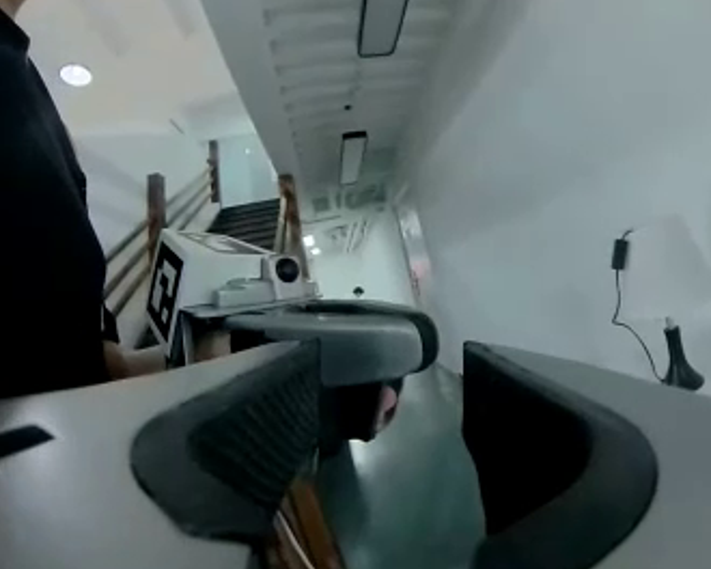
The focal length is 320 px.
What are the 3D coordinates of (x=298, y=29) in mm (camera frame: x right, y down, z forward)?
(-322, -1224, 1276)

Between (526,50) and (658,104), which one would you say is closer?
(658,104)

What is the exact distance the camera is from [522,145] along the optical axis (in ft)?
4.444

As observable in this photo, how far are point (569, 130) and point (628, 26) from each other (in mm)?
472

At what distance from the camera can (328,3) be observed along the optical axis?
3.765 feet

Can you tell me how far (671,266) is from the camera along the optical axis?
1.303 feet

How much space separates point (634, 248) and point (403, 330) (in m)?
0.570

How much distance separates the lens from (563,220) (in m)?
1.252

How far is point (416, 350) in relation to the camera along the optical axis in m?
0.146

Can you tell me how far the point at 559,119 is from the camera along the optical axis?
3.474 feet

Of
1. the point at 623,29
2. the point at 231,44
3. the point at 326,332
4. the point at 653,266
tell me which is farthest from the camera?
the point at 231,44

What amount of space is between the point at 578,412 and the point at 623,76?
4.058 ft

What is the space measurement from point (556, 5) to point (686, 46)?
0.591 m

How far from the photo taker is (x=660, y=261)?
41.6cm

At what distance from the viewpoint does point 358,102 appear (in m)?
1.998

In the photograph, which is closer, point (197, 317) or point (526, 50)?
point (197, 317)

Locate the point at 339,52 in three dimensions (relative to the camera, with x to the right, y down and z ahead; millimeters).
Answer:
(-121, -1259, 1498)

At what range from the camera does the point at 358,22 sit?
1282 mm

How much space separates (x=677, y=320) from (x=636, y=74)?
0.822 m

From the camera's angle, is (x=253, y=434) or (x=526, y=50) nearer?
(x=253, y=434)

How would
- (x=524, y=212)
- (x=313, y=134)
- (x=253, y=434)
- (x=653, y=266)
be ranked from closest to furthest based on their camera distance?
(x=253, y=434) < (x=653, y=266) < (x=524, y=212) < (x=313, y=134)

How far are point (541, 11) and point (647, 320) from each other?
1262 mm

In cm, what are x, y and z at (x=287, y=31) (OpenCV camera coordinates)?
(-37.5, -120.7, 127.4)
